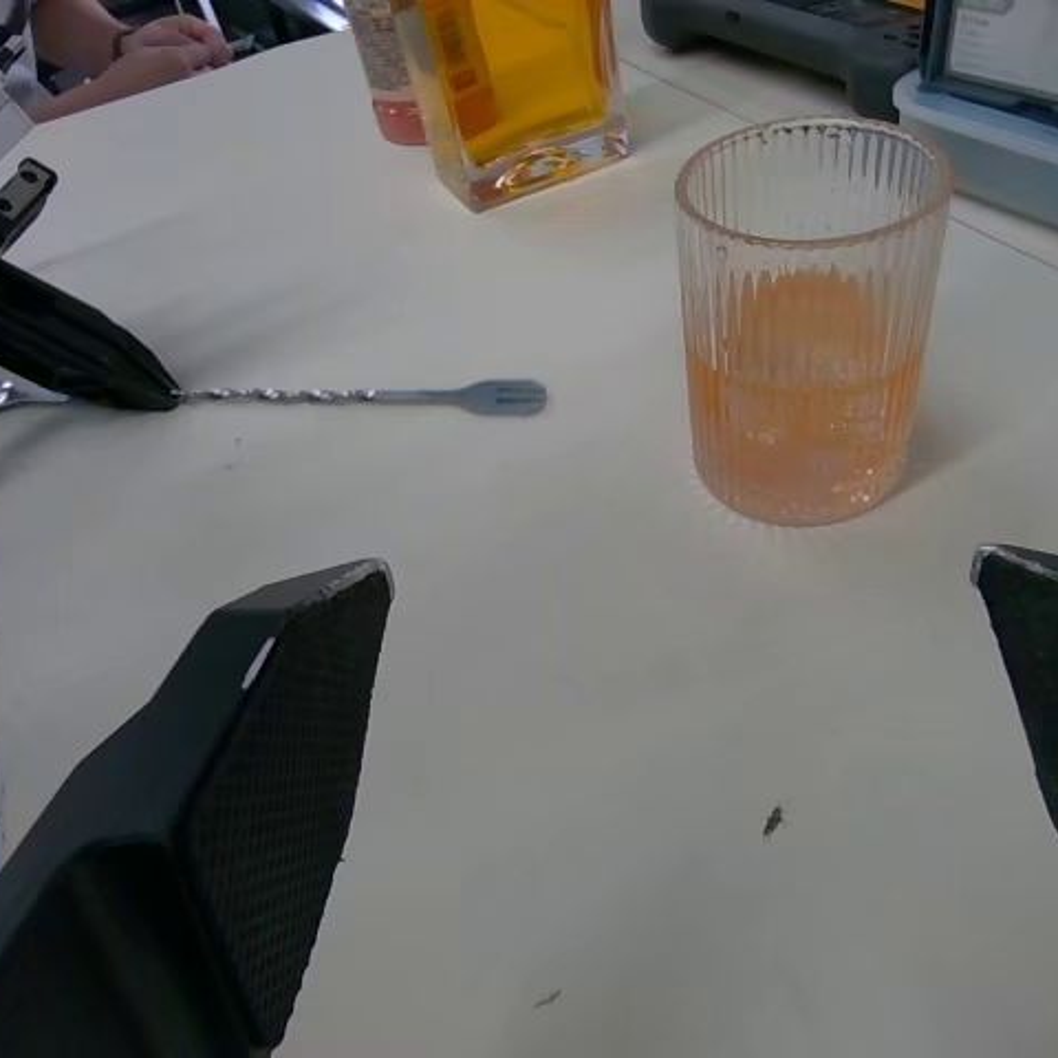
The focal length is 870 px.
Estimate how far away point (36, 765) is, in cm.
22.4
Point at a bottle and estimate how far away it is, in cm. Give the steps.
Pixel: (516, 82)
Opposite edges: (422, 107), (619, 80)
Span in pixels = √((619 − 422)² + (107 − 80)²) = 199 px
Actual span ≈ 9.3 cm
Depth = focal length × actual span ÷ span in pixels = 870 × 9.3 ÷ 199 = 40.7 cm
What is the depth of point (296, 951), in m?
0.073
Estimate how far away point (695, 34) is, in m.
0.510
